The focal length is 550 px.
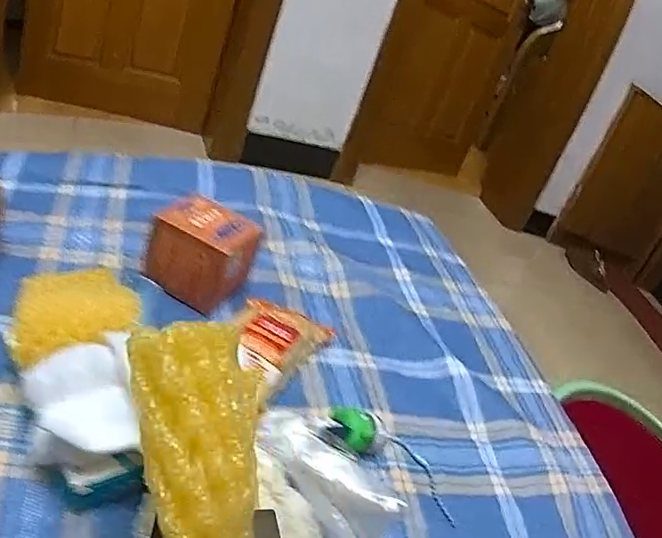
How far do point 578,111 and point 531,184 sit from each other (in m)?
0.415

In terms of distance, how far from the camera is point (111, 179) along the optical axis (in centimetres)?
38.7

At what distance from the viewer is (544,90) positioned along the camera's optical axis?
89.42 inches

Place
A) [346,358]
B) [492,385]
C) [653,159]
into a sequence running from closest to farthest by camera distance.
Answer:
[346,358], [492,385], [653,159]

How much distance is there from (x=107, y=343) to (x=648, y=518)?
527 mm

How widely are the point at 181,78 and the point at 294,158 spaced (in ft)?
1.677

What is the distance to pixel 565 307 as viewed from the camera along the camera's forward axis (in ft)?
6.503

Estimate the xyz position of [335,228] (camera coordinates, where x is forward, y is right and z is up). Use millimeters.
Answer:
(446, 4, 33)

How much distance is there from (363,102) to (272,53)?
14.65 inches

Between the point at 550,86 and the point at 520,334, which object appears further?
the point at 550,86

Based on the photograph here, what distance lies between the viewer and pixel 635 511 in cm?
45.8

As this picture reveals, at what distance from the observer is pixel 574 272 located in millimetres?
2356

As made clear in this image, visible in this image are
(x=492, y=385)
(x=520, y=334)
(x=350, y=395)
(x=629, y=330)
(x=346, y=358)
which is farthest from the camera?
(x=629, y=330)

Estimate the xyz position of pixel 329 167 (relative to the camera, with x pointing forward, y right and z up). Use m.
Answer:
(2.018, 0.003, 0.375)

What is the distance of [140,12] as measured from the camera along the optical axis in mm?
1757

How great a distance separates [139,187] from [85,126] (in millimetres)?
1633

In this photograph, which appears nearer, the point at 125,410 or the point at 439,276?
the point at 125,410

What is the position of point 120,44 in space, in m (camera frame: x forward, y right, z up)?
(1.814, -0.722, 0.868)

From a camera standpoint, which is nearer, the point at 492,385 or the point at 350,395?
the point at 350,395

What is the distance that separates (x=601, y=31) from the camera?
76.55 inches

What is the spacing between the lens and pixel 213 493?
0.094 m

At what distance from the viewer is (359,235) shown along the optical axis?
453mm

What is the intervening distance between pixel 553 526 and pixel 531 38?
3566mm
